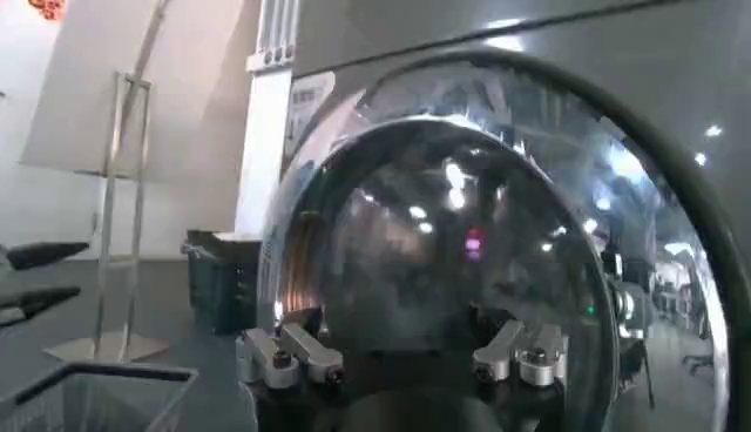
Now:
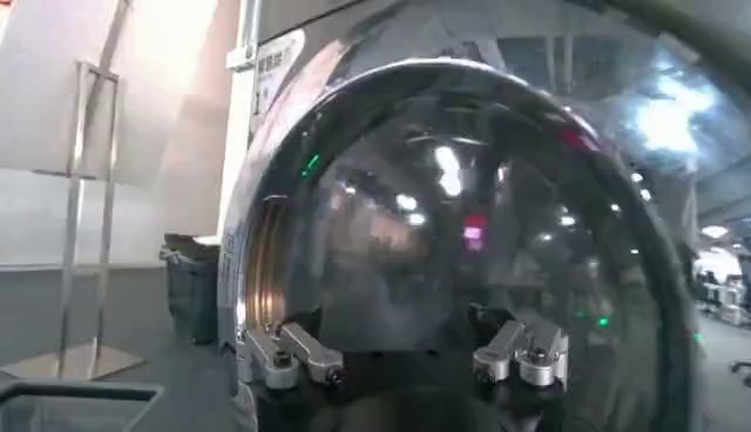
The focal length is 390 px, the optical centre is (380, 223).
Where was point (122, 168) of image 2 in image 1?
[152, 167]
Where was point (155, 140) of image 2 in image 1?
[181, 142]
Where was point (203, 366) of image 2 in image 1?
[223, 354]
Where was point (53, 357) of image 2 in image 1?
[90, 341]
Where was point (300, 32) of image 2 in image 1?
[331, 74]
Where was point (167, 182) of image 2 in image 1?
[185, 178]
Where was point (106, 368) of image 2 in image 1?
[135, 353]
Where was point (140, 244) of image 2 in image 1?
[163, 238]
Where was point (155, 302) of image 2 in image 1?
[175, 293]
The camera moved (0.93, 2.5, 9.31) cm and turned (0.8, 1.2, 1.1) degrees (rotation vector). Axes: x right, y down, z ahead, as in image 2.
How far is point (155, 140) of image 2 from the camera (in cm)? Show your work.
Same point in image 1: (181, 142)
Lens distortion: small
Corrected for the turn = (181, 142) rotated by (-0.8, -1.2, -1.1) degrees = (170, 151)
Parallax in x = 170 - 155 = 15 px
Pixels from centre = 170 - 380 = -210 px
Depth = (focal length * move right - pixels from centre * move ahead) / parallax = (390 * 0.93 - (-210) * 9.31) / 15 = (362.7 - (-1955.1)) / 15 = 2317.8 / 15 = 154.5 cm
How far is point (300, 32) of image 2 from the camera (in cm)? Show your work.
Same point in image 1: (331, 74)
Lens distortion: small
Corrected for the turn = (331, 74) rotated by (-0.8, -1.2, -1.1) degrees = (320, 81)
Parallax in y = 81 - 32 = 49 px
Pixels from centre = 81 - 223 = -142 px
Depth = (focal length * move down - pixels from centre * move ahead) / parallax = (390 * 2.5 - (-142) * 9.31) / 49 = (975 - (-1322.02)) / 49 = 2297.02 / 49 = 46.9 cm
